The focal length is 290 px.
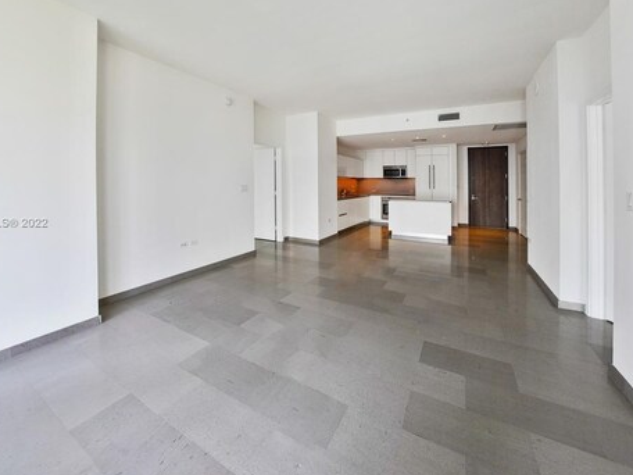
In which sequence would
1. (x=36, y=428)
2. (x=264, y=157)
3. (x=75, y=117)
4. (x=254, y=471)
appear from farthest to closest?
1. (x=264, y=157)
2. (x=75, y=117)
3. (x=36, y=428)
4. (x=254, y=471)

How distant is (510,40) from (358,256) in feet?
12.2

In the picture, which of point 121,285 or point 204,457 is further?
point 121,285

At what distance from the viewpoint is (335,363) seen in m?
2.25

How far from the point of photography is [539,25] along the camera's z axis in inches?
108

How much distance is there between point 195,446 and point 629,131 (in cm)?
306

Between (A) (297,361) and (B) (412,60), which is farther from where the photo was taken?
(B) (412,60)

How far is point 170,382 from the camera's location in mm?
2043

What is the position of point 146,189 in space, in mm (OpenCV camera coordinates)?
(-2117, -612, 3594)

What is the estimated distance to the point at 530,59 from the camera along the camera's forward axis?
11.4ft

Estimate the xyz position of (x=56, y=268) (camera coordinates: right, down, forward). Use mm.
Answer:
(-2294, 263, 2574)

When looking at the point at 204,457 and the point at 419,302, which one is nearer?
the point at 204,457

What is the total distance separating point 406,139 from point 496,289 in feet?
16.0

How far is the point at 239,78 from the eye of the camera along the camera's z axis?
4104 millimetres

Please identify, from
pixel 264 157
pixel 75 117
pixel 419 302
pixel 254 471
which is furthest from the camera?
pixel 264 157

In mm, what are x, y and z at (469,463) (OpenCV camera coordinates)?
(724, 1058, 1449)

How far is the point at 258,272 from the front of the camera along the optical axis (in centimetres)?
450

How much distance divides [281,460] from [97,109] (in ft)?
12.2

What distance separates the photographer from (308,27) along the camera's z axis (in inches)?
109

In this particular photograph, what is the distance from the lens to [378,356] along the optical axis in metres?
2.34

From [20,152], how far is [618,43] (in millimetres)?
4365

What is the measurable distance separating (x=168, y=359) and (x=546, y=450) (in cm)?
242

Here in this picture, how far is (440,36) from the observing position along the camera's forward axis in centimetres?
300
